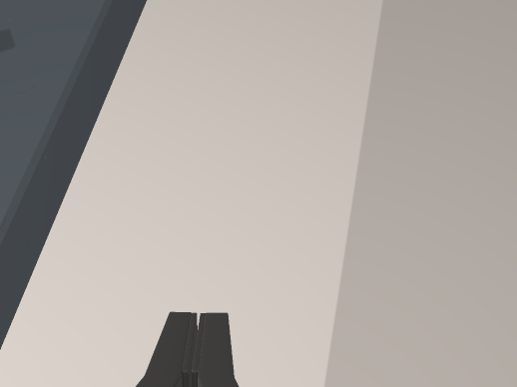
end effector lateral offset to pixel (76,154): Left: 6.0 cm
EE vertical move in image to aim at pixel (76,154): Up
